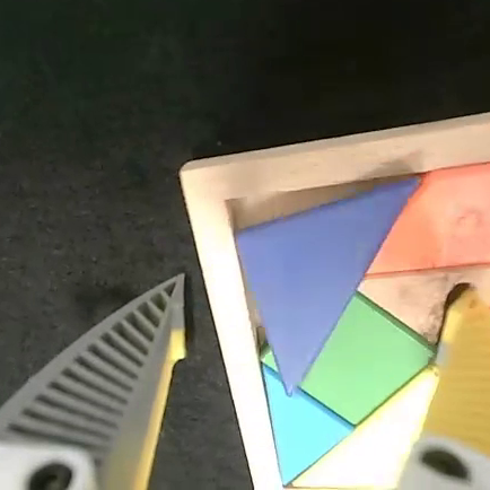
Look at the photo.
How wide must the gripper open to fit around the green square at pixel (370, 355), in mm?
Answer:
The green square at pixel (370, 355) is roughly 23 millimeters across.
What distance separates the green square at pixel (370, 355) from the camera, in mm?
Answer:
The z-distance from the camera to the green square at pixel (370, 355) is 137 millimeters.
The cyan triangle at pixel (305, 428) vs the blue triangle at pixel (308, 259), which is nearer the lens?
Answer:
Comparing how far the cyan triangle at pixel (305, 428) and the blue triangle at pixel (308, 259) are from the camera, the nearer is the blue triangle.
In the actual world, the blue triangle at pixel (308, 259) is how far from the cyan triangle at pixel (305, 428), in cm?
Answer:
In the real scene, the blue triangle at pixel (308, 259) and the cyan triangle at pixel (305, 428) are separated by 5.9 centimeters, point to point.
